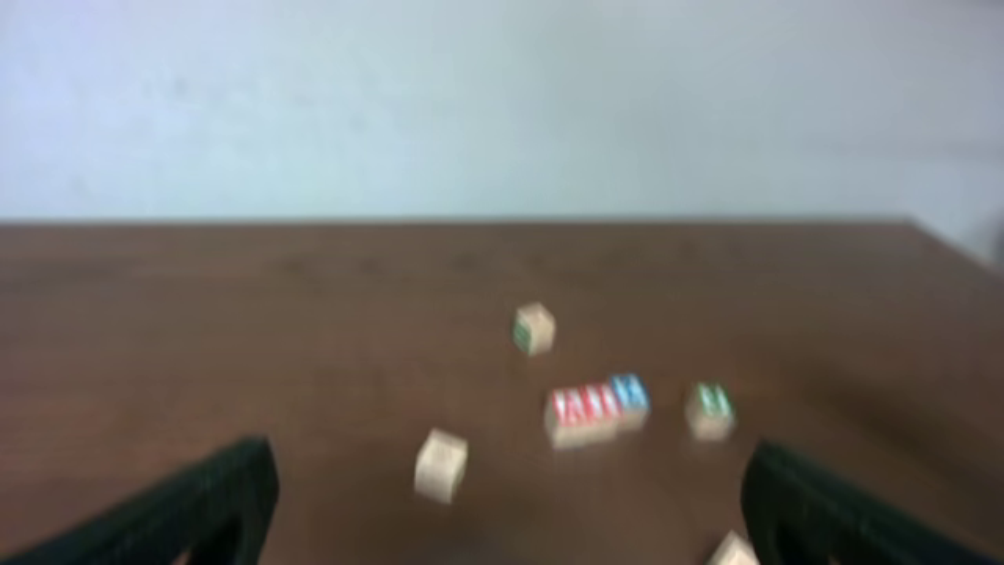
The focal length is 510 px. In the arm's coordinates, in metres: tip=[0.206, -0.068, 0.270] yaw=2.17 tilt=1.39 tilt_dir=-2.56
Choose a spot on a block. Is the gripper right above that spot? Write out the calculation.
Block: at (441, 465)
Where the gripper would land: below the picture
Gap right in the picture ~ -0.009 m
Gap up in the picture ~ 0.165 m
Picture right, in the arm's axes = (cos(yaw), sin(yaw)) = (cos(2.17), sin(2.17)) = (-0.564, 0.826)
Picture up, in the arm's axes = (-sin(yaw), cos(yaw)) = (-0.826, -0.564)
Move = gap right * picture right + gap up * picture up = -0.009 * (-0.564, 0.826) + 0.165 * (-0.826, -0.564) = (-0.131, -0.100) m
New position = tip + move = (0.206, -0.068) + (-0.131, -0.100) = (0.075, -0.168) m
Distance to move = sqrt((-0.131)**2 + (-0.100)**2) = 0.165 m
Lined up (within 0.02 m)? 0.165 >= 0.02, so no
